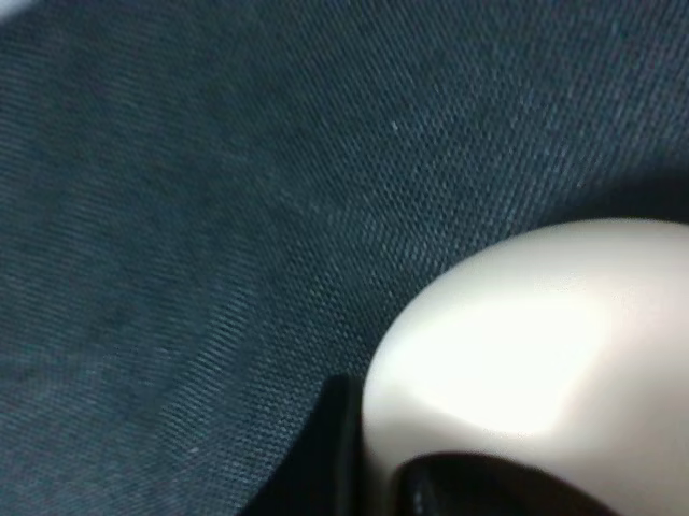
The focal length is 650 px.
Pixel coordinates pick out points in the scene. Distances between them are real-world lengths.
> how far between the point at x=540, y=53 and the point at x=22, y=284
About 14.9 cm.
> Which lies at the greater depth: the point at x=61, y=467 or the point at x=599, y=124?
The point at x=61, y=467, I'd say.
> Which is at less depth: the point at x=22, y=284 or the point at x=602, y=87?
It's the point at x=602, y=87.
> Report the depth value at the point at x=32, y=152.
17.8 cm.
